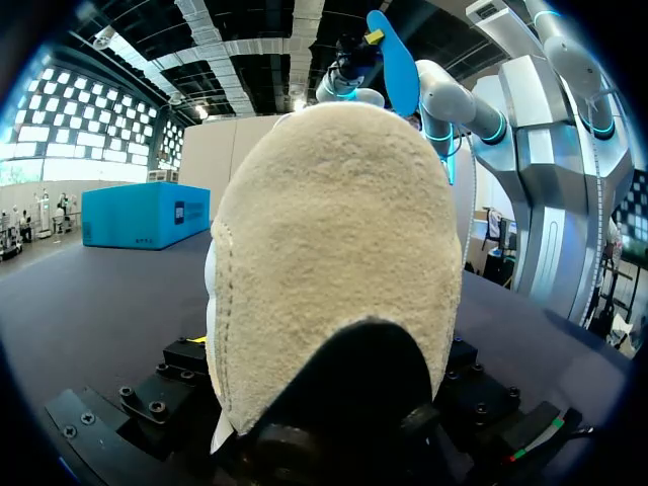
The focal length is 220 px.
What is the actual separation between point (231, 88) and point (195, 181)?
130.69 inches

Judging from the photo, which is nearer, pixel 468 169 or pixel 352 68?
pixel 352 68

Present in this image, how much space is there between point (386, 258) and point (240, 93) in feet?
18.939

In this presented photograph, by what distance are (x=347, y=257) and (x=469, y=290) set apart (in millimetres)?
327

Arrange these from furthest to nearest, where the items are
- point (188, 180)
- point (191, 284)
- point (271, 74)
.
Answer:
point (271, 74) → point (188, 180) → point (191, 284)

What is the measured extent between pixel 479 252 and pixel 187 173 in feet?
12.898

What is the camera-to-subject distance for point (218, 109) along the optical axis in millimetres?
4605

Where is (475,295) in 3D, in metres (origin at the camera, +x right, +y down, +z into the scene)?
(0.229, 0.070, 0.255)

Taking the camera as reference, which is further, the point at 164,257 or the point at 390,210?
the point at 164,257

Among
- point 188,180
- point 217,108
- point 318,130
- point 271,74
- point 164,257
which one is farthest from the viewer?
point 217,108

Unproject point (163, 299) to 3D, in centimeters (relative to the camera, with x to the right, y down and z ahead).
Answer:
(-16.9, 5.4, 17.8)

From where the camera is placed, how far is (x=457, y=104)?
1.144 feet

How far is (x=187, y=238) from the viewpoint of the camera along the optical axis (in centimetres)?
49.3

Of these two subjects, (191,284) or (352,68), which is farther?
(352,68)

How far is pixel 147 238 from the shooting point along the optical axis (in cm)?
33.6

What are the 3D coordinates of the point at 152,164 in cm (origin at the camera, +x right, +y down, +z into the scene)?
(-452.2, -223.0, 404.9)

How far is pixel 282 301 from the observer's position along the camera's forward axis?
0.045 m

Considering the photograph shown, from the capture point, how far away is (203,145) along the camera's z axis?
211.2 centimetres

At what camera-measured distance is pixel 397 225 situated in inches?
1.92

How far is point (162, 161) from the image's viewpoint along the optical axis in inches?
169.82

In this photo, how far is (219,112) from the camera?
4694 mm

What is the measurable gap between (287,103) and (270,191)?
6.502 m

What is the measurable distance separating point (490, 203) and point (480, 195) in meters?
0.240
